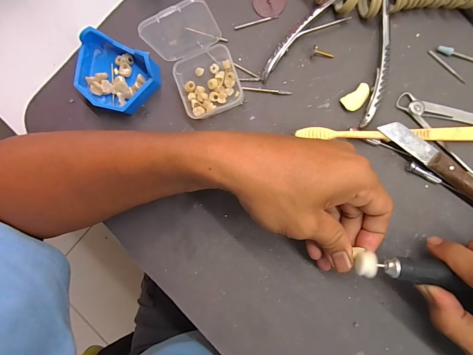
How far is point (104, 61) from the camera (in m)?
0.262
